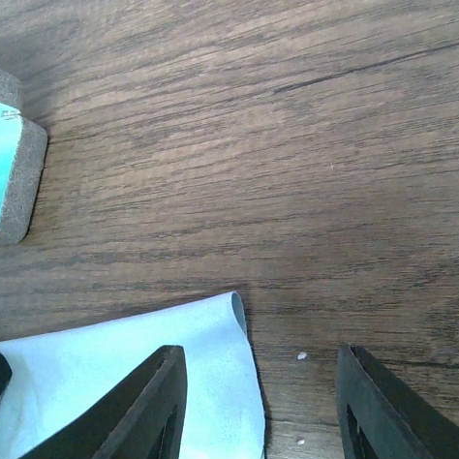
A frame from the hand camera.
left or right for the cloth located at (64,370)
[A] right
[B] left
[B]

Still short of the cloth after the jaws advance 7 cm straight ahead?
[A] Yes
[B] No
[B]

